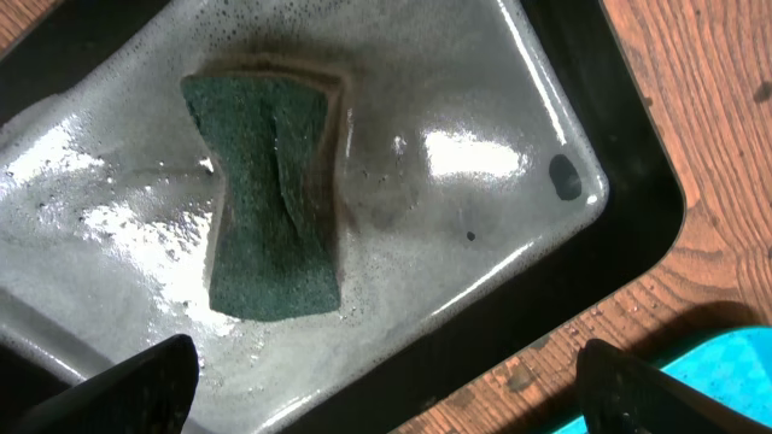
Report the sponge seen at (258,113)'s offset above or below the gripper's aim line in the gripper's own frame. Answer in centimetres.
up 4.7
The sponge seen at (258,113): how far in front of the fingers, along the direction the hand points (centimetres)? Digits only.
5.6
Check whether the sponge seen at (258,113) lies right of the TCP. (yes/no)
no
